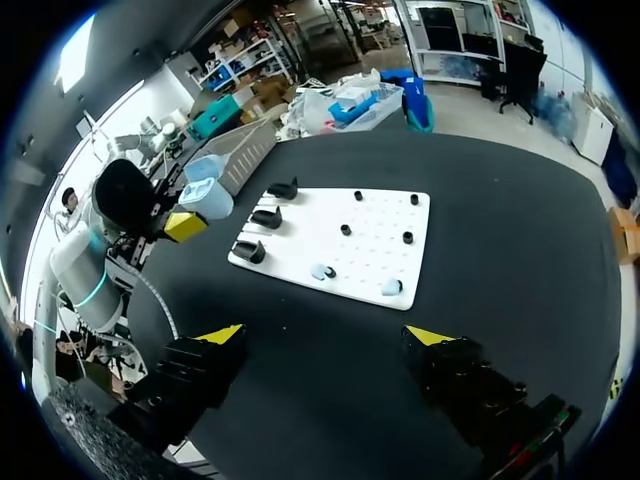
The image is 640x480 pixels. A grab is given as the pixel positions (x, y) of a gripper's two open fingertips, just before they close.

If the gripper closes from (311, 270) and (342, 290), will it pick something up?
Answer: Yes

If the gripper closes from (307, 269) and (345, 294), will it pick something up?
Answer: Yes

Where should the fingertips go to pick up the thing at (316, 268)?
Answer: [[307, 282], [345, 277]]

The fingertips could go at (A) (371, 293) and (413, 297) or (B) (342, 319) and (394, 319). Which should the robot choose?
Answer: A

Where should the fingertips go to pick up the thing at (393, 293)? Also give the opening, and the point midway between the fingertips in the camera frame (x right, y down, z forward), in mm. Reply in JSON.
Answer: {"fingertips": [[373, 299], [409, 289]], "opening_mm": 39, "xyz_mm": [69, 45, 206]}

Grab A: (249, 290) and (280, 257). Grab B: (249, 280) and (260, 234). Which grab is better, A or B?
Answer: B

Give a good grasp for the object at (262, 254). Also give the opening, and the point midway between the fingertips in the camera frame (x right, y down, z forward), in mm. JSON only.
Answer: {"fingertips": [[245, 272], [263, 239]], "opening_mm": 59, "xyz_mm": [-107, 7, 308]}

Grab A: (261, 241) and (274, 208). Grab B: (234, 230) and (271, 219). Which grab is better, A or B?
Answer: A

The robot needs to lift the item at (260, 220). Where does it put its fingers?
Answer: [[251, 228], [293, 215]]

